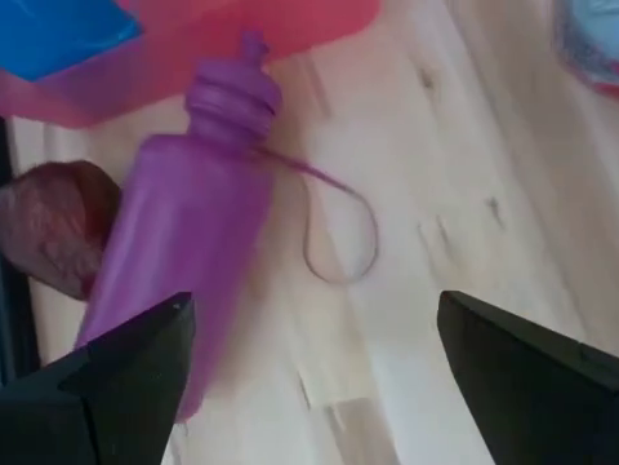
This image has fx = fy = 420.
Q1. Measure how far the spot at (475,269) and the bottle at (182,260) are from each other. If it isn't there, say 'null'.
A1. approx. 13.9 centimeters

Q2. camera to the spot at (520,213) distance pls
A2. approx. 20.3 centimeters

